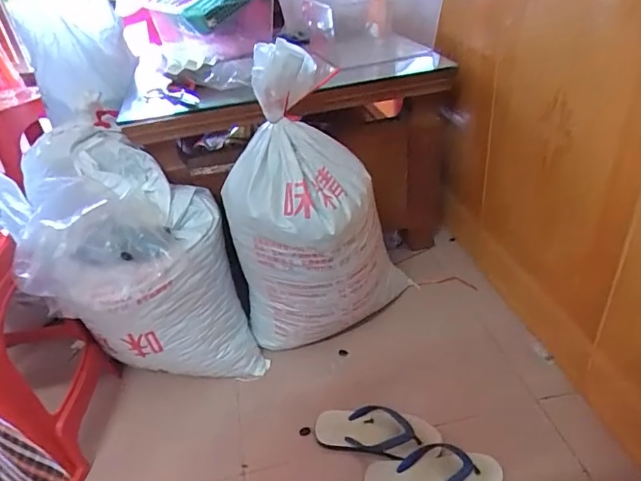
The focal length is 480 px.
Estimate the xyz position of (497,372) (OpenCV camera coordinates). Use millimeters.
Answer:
(361, 270, 976)

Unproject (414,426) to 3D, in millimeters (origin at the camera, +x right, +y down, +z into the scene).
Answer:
(176, 351, 903)

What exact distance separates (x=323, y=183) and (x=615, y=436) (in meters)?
0.677

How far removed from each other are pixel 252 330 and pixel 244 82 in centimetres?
54.2

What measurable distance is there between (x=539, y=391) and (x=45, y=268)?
0.971m

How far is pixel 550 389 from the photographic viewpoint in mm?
939

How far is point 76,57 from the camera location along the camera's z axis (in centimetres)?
117.5

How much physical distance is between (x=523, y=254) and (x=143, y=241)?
3.053 feet

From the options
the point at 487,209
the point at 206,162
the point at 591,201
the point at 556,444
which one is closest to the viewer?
the point at 556,444

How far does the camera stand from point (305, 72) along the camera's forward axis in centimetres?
82.7

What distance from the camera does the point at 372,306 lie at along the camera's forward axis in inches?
43.11

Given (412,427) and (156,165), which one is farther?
(156,165)

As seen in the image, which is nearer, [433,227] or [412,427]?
[412,427]

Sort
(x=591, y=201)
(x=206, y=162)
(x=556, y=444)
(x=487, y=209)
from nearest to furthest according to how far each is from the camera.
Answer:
(x=556, y=444) → (x=591, y=201) → (x=206, y=162) → (x=487, y=209)

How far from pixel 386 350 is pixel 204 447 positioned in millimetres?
423

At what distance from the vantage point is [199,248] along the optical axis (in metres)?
0.971

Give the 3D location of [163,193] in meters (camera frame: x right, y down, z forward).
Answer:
(-0.322, -0.096, 0.983)

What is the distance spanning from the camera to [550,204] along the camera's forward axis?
110.4 centimetres

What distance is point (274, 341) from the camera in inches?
42.45

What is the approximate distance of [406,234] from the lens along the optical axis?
4.350 ft

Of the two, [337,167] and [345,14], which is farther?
[345,14]

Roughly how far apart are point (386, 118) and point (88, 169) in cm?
68.1

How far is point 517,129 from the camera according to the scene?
1.068 m
